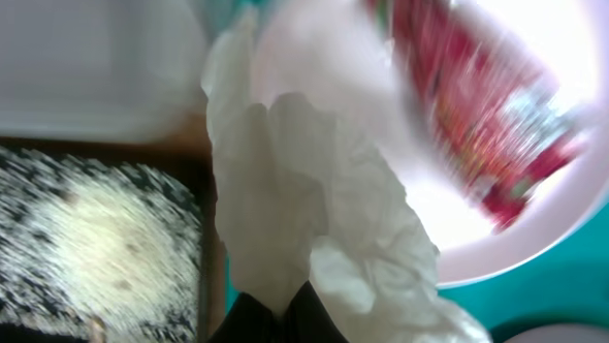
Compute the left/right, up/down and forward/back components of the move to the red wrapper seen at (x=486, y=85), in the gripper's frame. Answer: 101 mm right, 33 mm up, 90 mm forward.
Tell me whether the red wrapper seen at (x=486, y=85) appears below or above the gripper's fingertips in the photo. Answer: Above.
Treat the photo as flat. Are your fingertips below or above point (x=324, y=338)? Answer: Above.
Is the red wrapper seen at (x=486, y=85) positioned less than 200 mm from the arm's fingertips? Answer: Yes.
